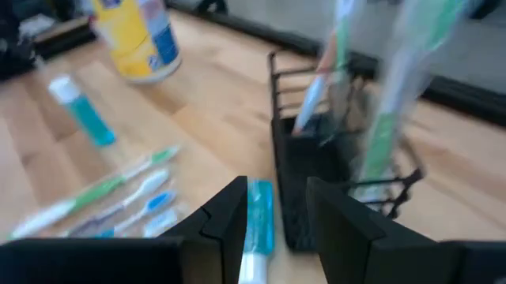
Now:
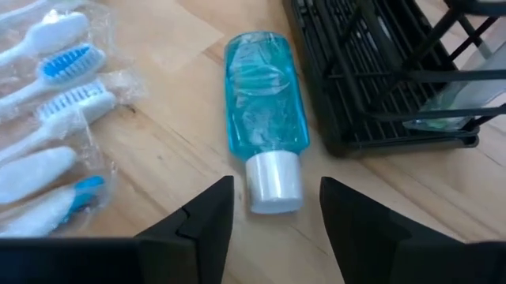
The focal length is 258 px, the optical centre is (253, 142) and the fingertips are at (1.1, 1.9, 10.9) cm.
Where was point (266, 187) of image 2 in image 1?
[245, 274]
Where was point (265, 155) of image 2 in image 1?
[247, 256]
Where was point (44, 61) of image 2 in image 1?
[149, 201]
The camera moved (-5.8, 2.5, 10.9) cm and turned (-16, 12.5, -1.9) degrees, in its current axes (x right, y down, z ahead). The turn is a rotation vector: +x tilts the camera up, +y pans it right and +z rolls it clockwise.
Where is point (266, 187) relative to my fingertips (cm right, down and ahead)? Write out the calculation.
Match in image 1: (245, 274)
Lens distortion: small
With the camera's turn undone = (245, 274) rotated by (16, -12.5, 1.9) degrees = (188, 194)
Shift in x = 188 − 266 = -78 px
Pixels from centre = 188 − 253 = -65 px
Depth = (focal length × move right − pixels from centre × move ahead) ÷ shift = (258 × (-5.8) − (-65) × 10.9) ÷ (-78) = (-1496.4 − (-708.5)) ÷ (-78) = -787.9 ÷ (-78) = 10.1 cm
Right of the camera = (x − centre x) × depth ÷ focal length = (266 − 253) × 10.1 ÷ 258 = 0.5 cm
Down from the camera = (y − centre y) × depth ÷ focal length = (187 − 142) × 10.1 ÷ 258 = 1.8 cm
Offset = (right, down, depth) − fingertips = (0.5, 1.8, 10.1) − (1.1, 1.9, 10.9) = (-0.6, -0.1, -0.8) cm
Between the fingers? yes
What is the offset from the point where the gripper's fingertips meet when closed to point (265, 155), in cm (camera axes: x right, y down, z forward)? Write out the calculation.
Match in image 1: (247, 256)
Lens distortion: small
With the camera's turn undone = (247, 256) rotated by (16, -12.5, 1.9) degrees = (189, 178)
Shift in x = 189 − 265 = -76 px
Pixels from centre = 189 − 253 = -64 px
Depth = (focal length × move right − pixels from centre × move ahead) ÷ shift = (258 × (-5.8) − (-64) × 10.9) ÷ (-76) = (-1496.4 − (-697.6)) ÷ (-76) = -798.8 ÷ (-76) = 10.5 cm
Right of the camera = (x − centre x) × depth ÷ focal length = (265 − 253) × 10.5 ÷ 258 = 0.5 cm
Down from the camera = (y − centre y) × depth ÷ focal length = (155 − 142) × 10.5 ÷ 258 = 0.5 cm
Offset = (right, down, depth) − fingertips = (0.5, 0.5, 10.5) − (1.1, 1.9, 10.9) = (-0.6, -1.4, -0.4) cm
Between the fingers? maybe
